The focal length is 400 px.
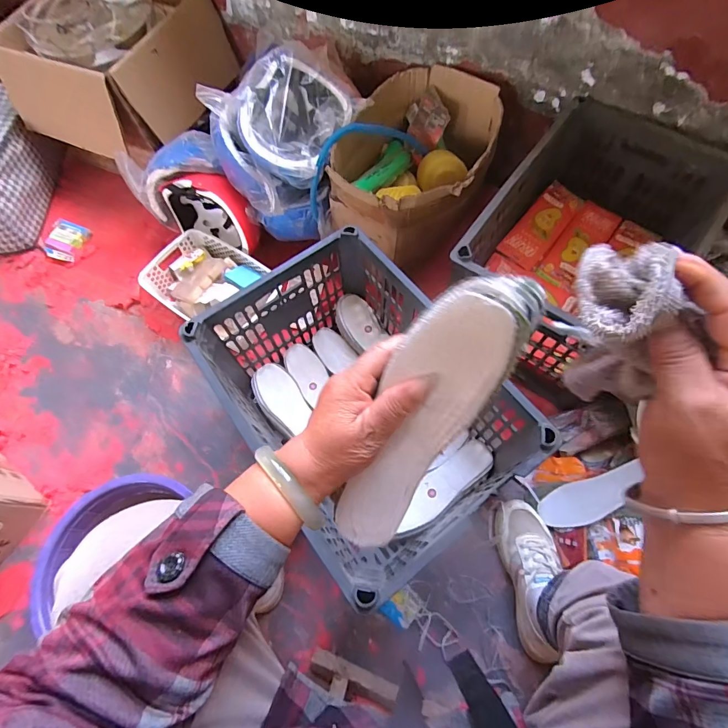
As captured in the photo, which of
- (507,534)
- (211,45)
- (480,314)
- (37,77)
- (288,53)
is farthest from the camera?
(211,45)

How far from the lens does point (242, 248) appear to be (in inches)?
36.87

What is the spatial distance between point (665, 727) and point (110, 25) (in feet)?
4.684

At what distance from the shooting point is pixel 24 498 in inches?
29.87

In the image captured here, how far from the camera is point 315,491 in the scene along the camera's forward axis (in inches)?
11.32

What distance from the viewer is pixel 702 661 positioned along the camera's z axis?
0.215 meters

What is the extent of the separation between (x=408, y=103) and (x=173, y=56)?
1.821ft

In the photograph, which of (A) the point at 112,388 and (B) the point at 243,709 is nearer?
(B) the point at 243,709

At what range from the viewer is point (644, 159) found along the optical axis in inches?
32.74

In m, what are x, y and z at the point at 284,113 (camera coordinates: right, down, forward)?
(-0.160, -0.504, 0.810)

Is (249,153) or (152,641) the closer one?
(152,641)

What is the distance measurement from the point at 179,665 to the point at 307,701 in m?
0.189

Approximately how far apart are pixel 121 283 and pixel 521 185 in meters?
0.961

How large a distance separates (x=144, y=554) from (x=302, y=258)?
52.3 centimetres

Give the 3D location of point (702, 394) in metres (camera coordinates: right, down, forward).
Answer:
(0.173, 0.015, 0.205)

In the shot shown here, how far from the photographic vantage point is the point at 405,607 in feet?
2.296

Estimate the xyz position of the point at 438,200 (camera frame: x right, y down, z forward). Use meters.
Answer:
(0.139, -0.303, 0.747)

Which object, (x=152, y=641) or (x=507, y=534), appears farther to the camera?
(x=507, y=534)

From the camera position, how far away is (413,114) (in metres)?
0.932

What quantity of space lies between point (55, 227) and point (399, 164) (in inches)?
36.70

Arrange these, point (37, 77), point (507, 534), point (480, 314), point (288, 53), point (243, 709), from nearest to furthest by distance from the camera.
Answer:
point (480, 314), point (243, 709), point (507, 534), point (288, 53), point (37, 77)

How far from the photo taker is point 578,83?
0.804 meters

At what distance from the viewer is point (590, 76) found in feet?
2.585
